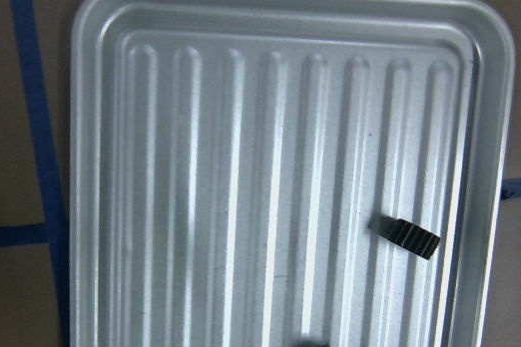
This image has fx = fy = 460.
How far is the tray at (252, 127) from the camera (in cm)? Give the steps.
Real span ≈ 20.4 cm
Edges: (72, 231), (493, 231)
Apparent span = 493 - 72 = 421 px
Distance from the camera = focal length · real span / apparent span = 460 · 20.4 / 421 = 22.3 cm
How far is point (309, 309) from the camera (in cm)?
23.8
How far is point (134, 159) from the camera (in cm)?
22.2
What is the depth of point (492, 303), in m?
0.243
